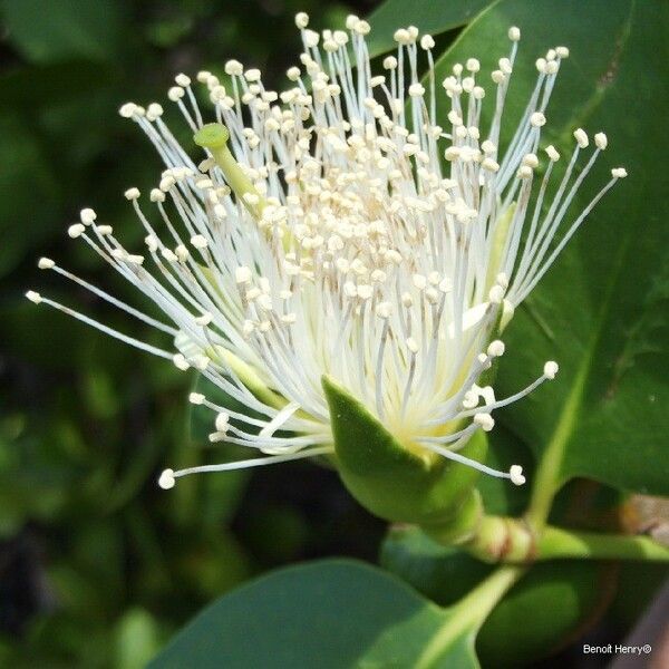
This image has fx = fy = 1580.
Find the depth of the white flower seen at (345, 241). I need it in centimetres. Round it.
17 centimetres
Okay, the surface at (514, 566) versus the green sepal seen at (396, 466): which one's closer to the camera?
the green sepal seen at (396, 466)
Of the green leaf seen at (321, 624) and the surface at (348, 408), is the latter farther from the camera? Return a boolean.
false
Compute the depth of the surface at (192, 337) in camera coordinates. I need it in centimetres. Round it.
17 centimetres
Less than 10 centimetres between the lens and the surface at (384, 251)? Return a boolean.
false
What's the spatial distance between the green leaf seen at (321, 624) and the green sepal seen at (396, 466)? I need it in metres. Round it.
0.04 metres
